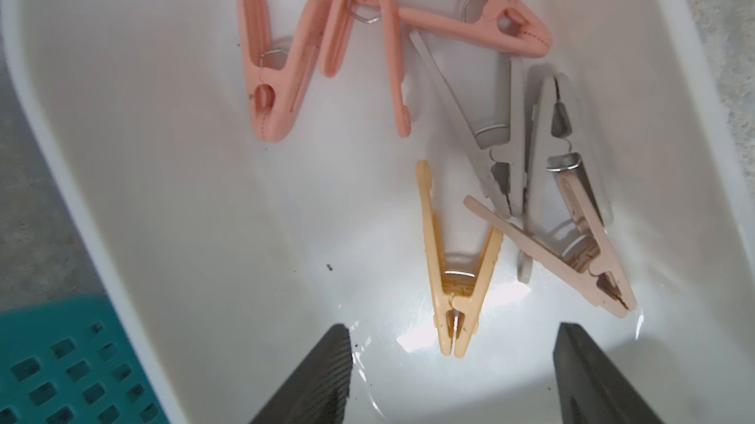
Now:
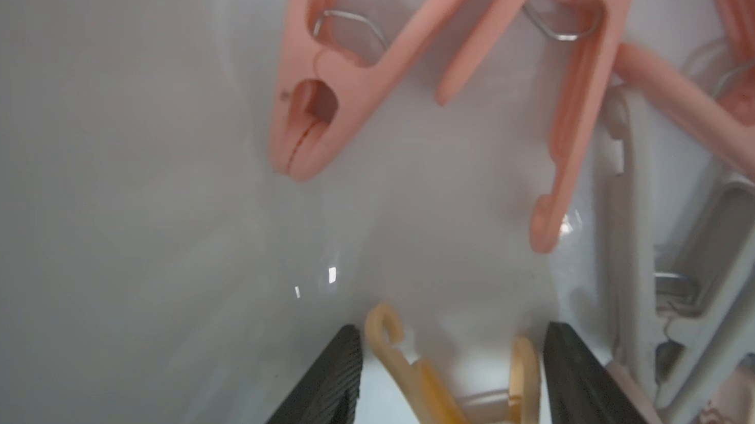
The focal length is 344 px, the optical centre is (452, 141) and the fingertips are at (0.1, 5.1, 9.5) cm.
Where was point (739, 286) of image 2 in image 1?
[522, 115]
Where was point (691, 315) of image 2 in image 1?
[504, 143]
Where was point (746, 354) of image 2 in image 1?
[549, 157]
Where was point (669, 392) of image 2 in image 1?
[516, 197]
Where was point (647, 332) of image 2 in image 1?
[481, 162]
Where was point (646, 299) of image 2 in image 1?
[469, 138]
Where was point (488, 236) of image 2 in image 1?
[381, 143]
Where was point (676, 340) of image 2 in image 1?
[501, 161]
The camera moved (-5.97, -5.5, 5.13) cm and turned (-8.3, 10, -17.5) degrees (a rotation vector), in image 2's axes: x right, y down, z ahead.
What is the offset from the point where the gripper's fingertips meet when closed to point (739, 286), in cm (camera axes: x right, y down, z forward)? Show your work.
Same point in image 1: (522, 115)
Lens distortion: small
Corrected for the turn = (522, 115) rotated by (8.3, -10, 17.5) degrees = (475, 79)
Parallax in x = 475 - 739 = -264 px
Pixels from centre = 475 - 452 = 23 px
Depth = (focal length * move right - pixels from centre * move ahead) / parallax = (344 * (-5.97) - 23 * 5.13) / (-264) = (-2053.68 - 117.99) / (-264) = -2171.67 / (-264) = 8.2 cm
Right of the camera ≈ 6.9 cm
Down from the camera ≈ 3.2 cm
From the fingertips = (right, down, depth) - fingertips = (6.9, 3.2, 8.2) - (0.1, 5.1, 9.5) = (6.8, -1.9, -1.3) cm
If I closed now, would that point be between the fingertips? no
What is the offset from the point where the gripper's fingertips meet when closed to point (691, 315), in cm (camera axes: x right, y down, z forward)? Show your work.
Same point in image 1: (504, 143)
Lens distortion: small
Corrected for the turn = (504, 143) rotated by (8.3, -10, 17.5) degrees = (449, 100)
Parallax in x = 449 - 691 = -242 px
Pixels from centre = 449 - 452 = -3 px
Depth = (focal length * move right - pixels from centre * move ahead) / parallax = (344 * (-5.97) - (-3) * 5.13) / (-242) = (-2053.68 - (-15.39)) / (-242) = -2038.29 / (-242) = 8.4 cm
Right of the camera ≈ 5.9 cm
Down from the camera ≈ 4.0 cm
From the fingertips = (right, down, depth) - fingertips = (5.9, 4.0, 8.4) - (0.1, 5.1, 9.5) = (5.8, -1.1, -1.1) cm
If I closed now, would that point be between the fingertips? no
